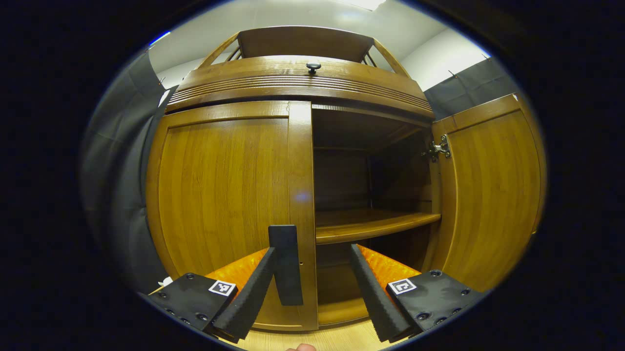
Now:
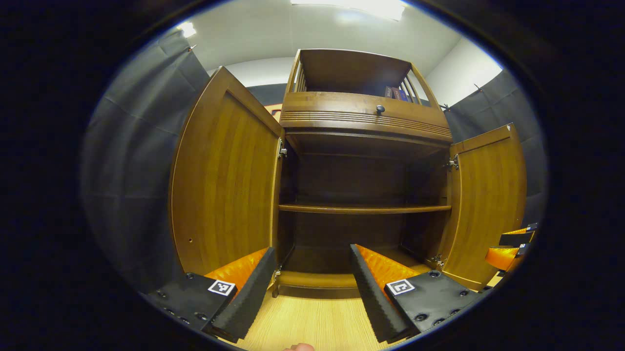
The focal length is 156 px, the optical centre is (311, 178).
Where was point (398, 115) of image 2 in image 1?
[347, 76]
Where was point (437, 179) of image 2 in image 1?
[414, 174]
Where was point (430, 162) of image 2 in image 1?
[401, 150]
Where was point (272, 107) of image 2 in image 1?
hidden
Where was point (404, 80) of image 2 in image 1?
[365, 57]
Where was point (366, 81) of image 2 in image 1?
hidden
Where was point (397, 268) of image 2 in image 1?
on the gripper
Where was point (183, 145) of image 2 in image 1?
moved
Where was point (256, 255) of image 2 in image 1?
on the gripper
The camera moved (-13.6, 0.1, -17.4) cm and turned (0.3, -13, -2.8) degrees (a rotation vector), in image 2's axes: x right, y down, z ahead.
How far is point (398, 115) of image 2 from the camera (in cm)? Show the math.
In image 1: (347, 76)
Lens distortion: too large to triangulate
Estimated depth: about 39.2 cm
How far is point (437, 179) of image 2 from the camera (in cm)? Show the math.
In image 1: (414, 174)
Lens distortion: too large to triangulate
Estimated depth: about 44.6 cm
